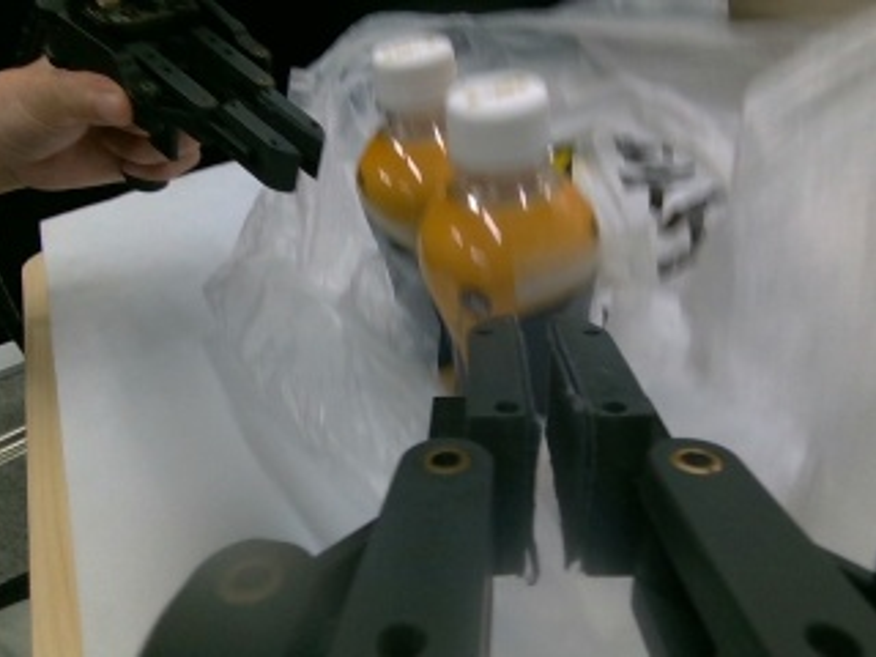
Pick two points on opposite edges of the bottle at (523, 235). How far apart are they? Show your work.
Physical span ≈ 5.4 cm
Endpoints: (425, 215), (594, 250)
Apparent span = √((594 - 425)² + (250 - 215)²) = 173 px
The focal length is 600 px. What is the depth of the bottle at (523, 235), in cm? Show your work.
Depth = focal length × physical span / apparent span = 600 × 5.4 / 173 = 18.7 cm
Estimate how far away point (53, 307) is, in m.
0.407
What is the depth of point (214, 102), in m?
0.277
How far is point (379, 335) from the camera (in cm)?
34.5
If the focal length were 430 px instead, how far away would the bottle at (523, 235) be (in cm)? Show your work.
Depth = focal length × physical span / apparent span = 430 × 5.4 / 173 = 13.4 cm
